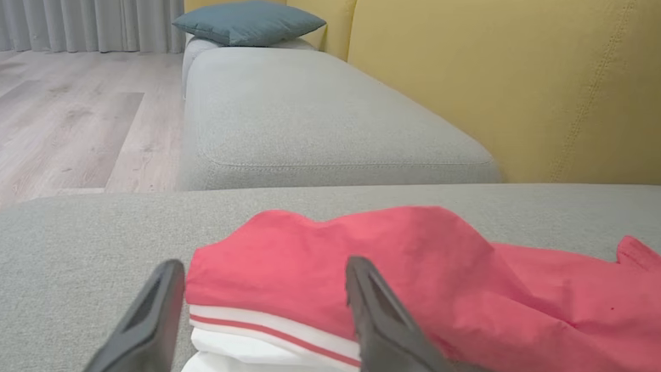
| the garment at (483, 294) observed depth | 0.26 m |
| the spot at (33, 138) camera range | 1.51 m |
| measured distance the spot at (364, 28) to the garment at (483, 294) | 1.44 m |
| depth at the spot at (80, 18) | 3.17 m |
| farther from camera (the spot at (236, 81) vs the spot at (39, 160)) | the spot at (39, 160) |
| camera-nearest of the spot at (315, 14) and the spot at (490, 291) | the spot at (490, 291) |
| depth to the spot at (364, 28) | 1.56 m |
